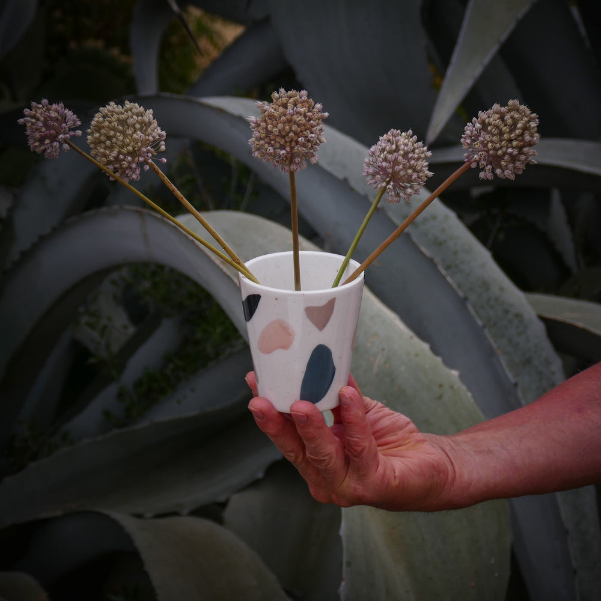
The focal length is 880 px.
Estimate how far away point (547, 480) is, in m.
0.755
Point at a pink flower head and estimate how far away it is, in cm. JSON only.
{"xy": [288, 130], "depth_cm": 56.7}
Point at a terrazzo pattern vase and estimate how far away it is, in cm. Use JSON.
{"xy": [301, 327], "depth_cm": 63.5}
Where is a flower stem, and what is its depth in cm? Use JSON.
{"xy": [161, 212], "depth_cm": 61.7}
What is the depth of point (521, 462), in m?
0.745
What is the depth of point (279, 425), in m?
0.682
